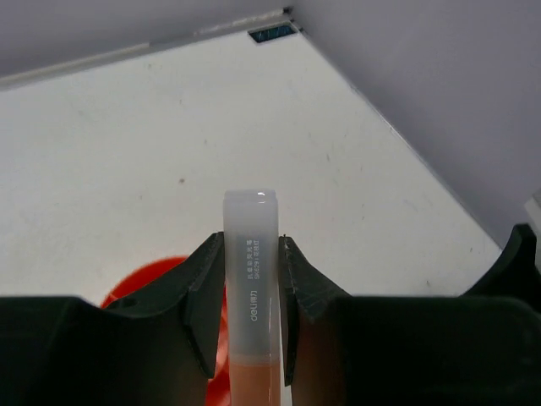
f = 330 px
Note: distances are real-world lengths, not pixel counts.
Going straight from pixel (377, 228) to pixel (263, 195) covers 394 mm.
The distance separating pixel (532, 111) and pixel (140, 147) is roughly 567 mm.
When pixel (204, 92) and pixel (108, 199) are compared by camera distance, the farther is pixel (204, 92).
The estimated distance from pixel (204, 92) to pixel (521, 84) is 471 mm.
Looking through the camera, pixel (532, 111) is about 487 mm away.
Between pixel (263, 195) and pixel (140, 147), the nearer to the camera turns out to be pixel (263, 195).
